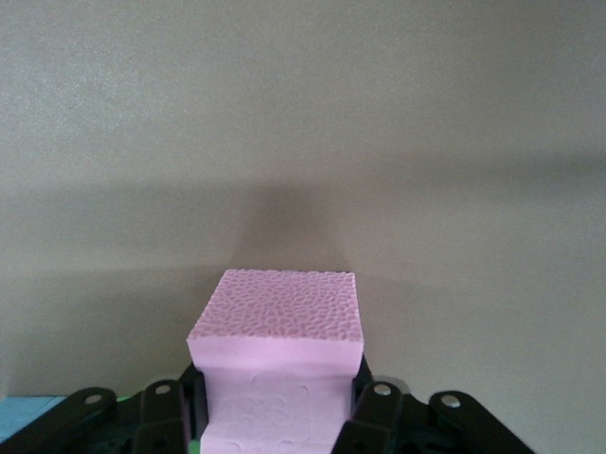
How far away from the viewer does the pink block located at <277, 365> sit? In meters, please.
About 0.121 m

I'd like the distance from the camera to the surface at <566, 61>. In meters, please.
About 0.145 m

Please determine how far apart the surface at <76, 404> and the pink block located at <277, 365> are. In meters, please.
About 0.059 m

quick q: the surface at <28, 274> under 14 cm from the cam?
No

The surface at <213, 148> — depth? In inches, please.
About 6.3 in

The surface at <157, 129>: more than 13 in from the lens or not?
No

